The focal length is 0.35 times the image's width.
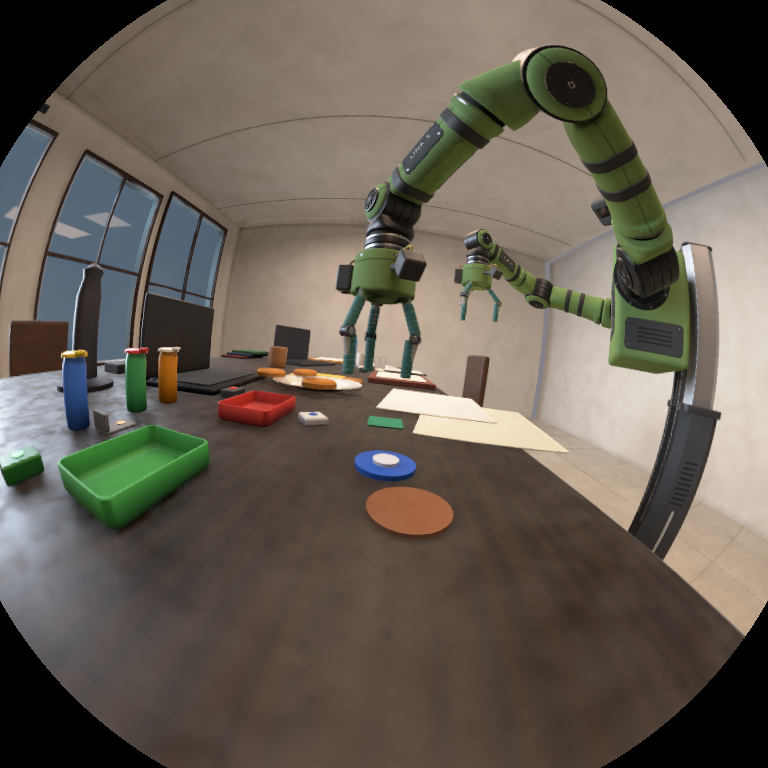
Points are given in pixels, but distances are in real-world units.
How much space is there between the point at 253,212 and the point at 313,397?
4743mm

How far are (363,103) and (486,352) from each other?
13.418ft

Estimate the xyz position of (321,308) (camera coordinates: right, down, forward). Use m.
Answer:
(-1.072, -1.295, 4.351)

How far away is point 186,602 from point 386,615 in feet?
0.323

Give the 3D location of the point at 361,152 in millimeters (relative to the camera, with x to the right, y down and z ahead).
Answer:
(-252, -2593, 2176)

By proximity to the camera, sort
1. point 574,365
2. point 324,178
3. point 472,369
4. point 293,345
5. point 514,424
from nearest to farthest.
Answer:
point 514,424 < point 293,345 < point 472,369 < point 324,178 < point 574,365

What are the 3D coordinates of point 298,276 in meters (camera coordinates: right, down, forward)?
(-1.514, -1.903, 4.281)

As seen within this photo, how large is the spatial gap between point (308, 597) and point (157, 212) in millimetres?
4160

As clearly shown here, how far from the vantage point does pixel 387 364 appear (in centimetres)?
445.7

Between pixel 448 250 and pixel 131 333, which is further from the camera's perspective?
pixel 448 250

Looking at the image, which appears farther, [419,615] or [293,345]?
[293,345]

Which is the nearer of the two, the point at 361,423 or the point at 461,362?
the point at 361,423

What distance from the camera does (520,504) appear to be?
0.208 m

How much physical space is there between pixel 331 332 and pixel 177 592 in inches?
177.38

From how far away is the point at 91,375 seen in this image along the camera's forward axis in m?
0.324

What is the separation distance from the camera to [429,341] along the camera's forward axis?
14.448ft

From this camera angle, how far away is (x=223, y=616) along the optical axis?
0.072 metres

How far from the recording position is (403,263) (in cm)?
22.9

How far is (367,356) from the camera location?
37.5 cm

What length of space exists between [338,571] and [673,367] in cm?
57.0

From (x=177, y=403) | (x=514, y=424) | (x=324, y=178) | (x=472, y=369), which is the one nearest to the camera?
(x=177, y=403)

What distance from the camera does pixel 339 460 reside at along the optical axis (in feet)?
0.918

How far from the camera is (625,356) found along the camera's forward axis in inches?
13.22
